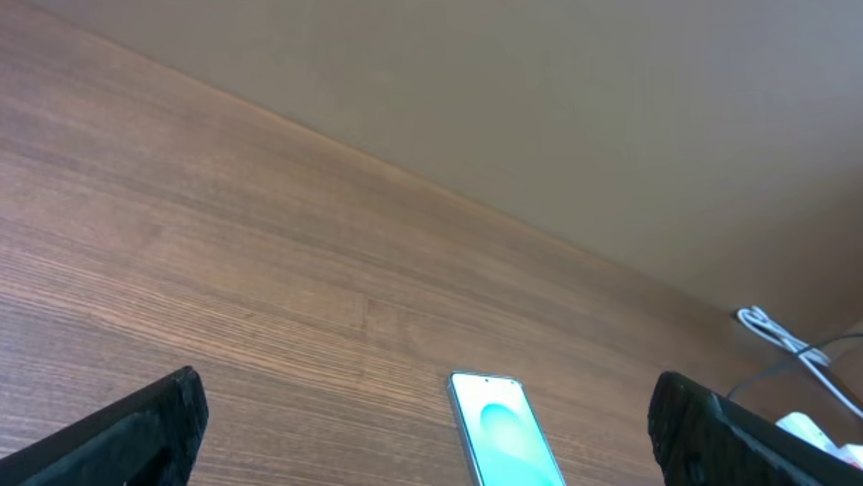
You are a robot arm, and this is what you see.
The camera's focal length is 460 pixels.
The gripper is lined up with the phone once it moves 2.0 inches to the right and 8.0 inches down.
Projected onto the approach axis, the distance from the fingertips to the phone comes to 5.8 inches.
